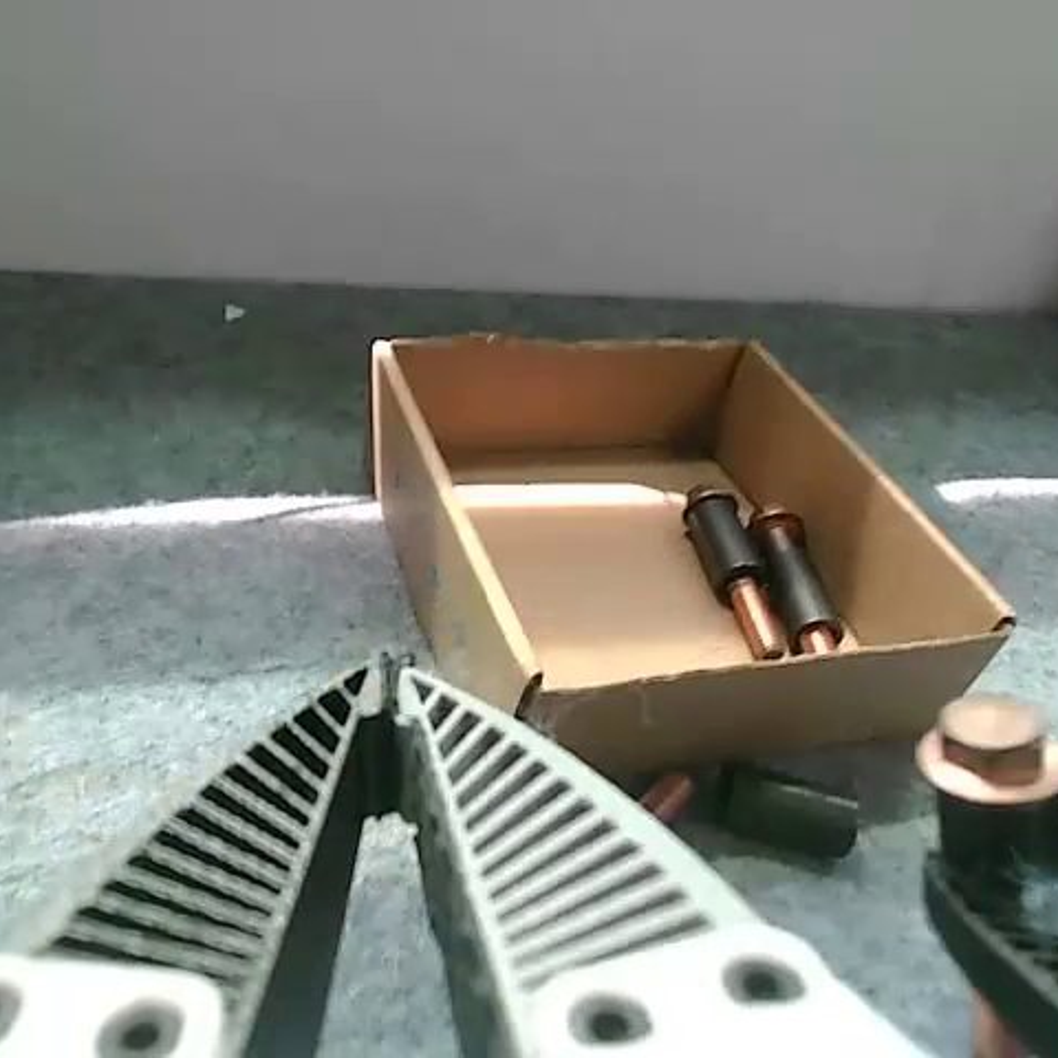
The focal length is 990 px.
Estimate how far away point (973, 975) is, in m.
0.148
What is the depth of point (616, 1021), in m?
0.074
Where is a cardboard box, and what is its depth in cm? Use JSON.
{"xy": [536, 463], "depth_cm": 38.2}
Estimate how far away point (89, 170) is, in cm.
41.3
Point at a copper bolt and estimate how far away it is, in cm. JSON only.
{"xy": [763, 633], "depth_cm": 31.6}
